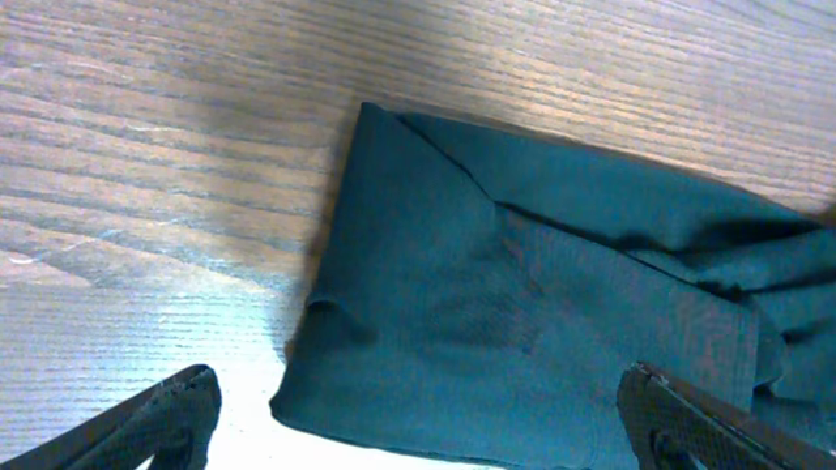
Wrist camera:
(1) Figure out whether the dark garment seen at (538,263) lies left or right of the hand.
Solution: Right.
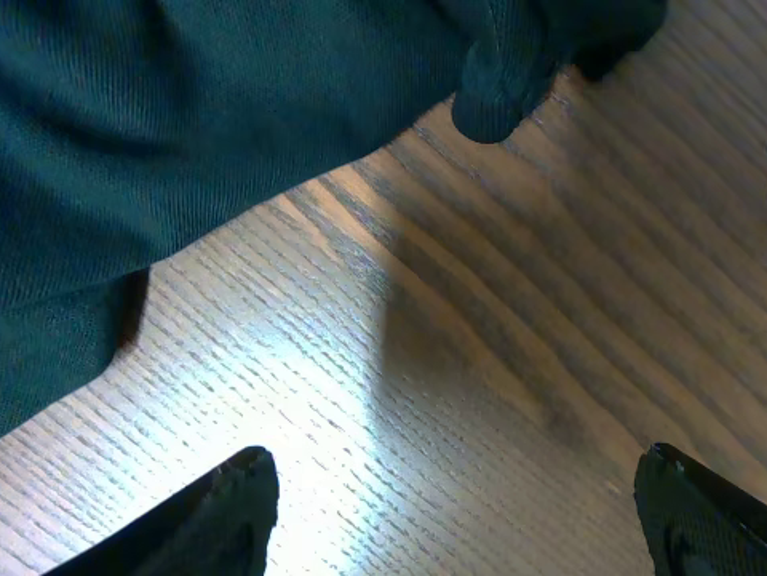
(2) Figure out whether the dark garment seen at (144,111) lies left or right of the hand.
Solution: Left.
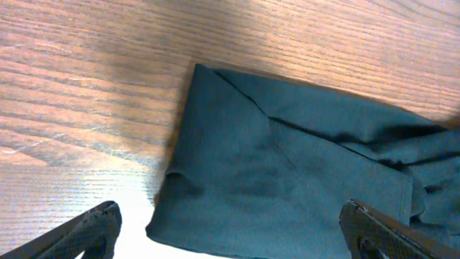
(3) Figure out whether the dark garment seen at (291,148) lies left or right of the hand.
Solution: Right.
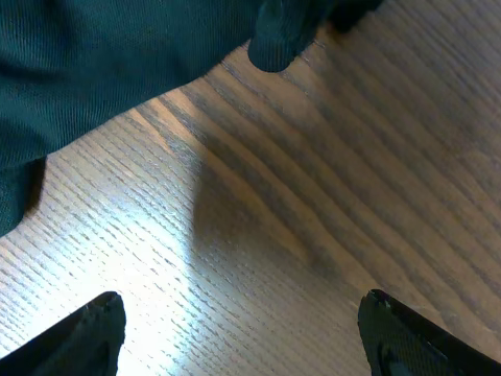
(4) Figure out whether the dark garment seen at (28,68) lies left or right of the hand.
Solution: Left.
